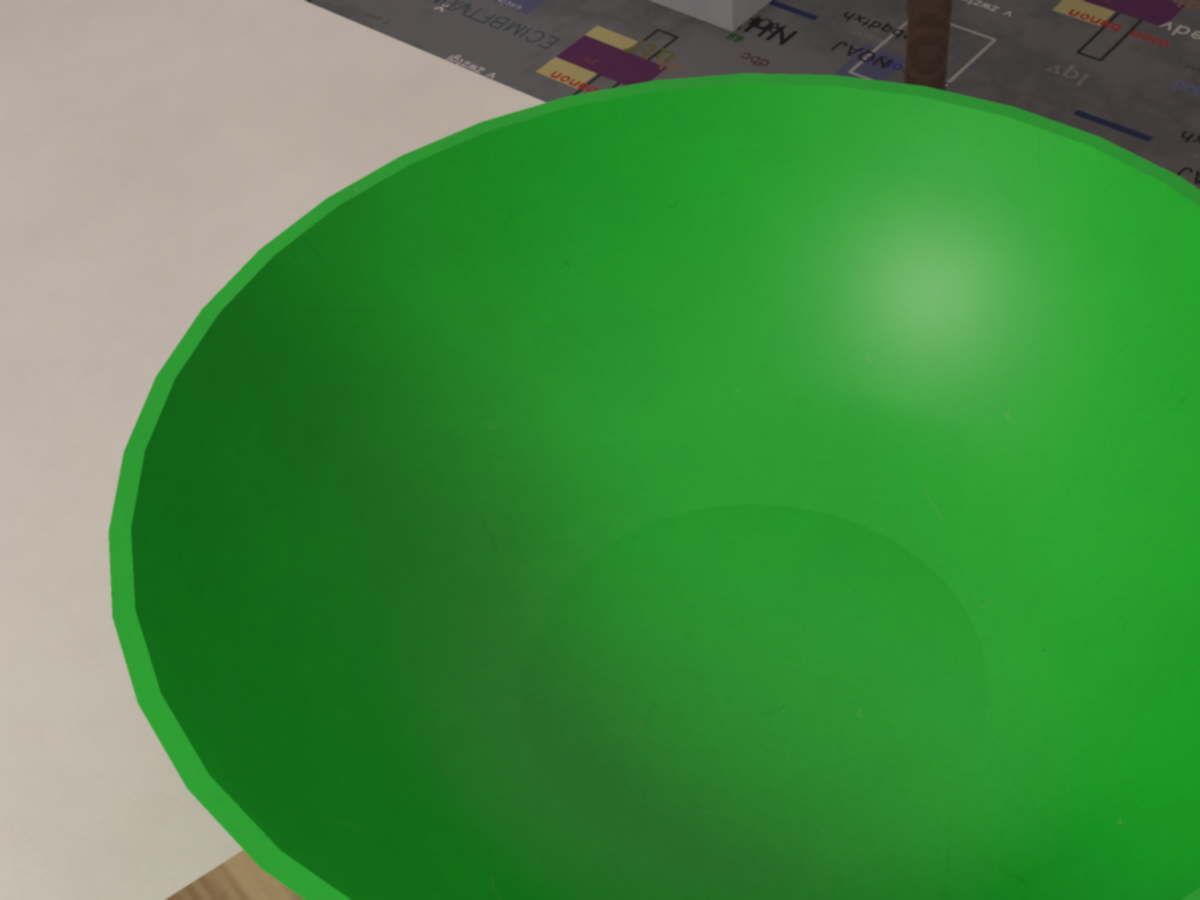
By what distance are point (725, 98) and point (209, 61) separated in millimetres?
163

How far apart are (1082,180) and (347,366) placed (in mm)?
121

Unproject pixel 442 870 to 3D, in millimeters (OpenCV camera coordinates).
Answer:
(-21, 57, 255)

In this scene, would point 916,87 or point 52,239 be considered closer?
point 916,87

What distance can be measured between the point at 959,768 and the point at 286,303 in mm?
124

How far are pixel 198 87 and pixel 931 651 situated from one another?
224 millimetres

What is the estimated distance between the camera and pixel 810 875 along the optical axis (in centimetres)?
26.5

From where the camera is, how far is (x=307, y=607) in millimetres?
281

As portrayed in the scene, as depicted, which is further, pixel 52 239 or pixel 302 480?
pixel 52 239

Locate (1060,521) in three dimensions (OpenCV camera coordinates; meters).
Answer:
(0.073, 0.011, 0.298)

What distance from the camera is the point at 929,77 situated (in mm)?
1242

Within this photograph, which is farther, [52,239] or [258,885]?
[52,239]

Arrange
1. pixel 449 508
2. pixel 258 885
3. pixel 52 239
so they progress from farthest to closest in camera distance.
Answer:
pixel 52 239 → pixel 449 508 → pixel 258 885

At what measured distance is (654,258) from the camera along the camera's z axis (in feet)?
1.056

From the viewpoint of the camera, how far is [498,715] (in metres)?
0.287

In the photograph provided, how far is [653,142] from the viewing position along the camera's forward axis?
316 mm

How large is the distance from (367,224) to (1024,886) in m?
0.142

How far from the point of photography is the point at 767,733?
283mm

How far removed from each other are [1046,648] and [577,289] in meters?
0.098

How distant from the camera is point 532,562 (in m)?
0.308

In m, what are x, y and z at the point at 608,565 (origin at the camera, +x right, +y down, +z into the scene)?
(0.001, 0.019, 0.308)

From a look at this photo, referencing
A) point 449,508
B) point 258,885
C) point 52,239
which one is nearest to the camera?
point 258,885

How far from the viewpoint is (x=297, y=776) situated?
0.827 feet
